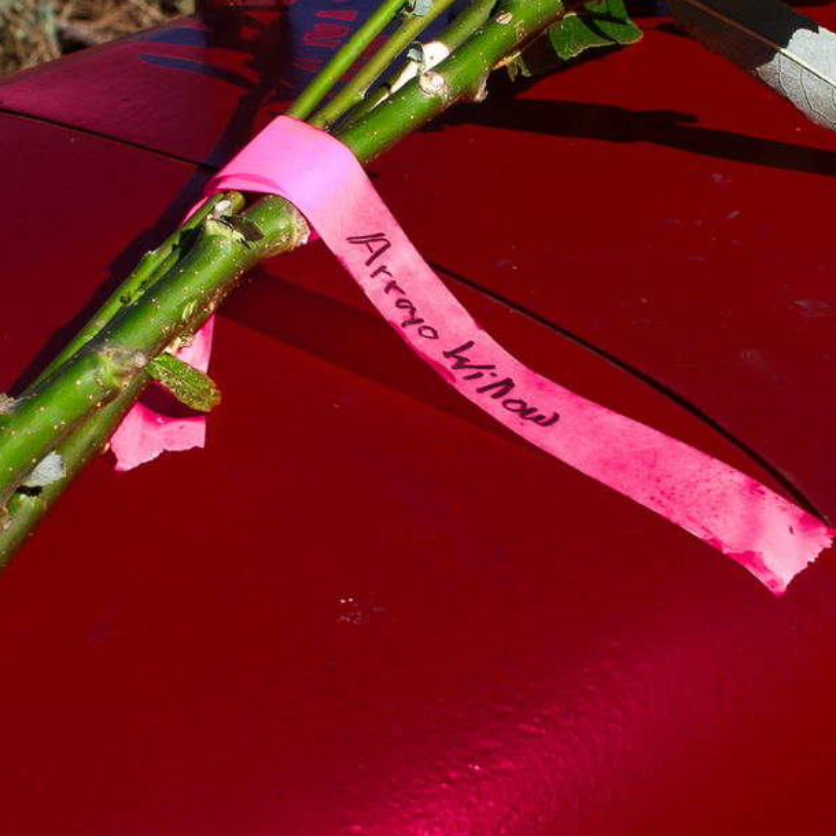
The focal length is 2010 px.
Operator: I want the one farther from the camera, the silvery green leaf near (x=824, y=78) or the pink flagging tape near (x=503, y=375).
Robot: The silvery green leaf.
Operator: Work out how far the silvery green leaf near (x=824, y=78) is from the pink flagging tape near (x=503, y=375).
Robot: 15.9 centimetres.
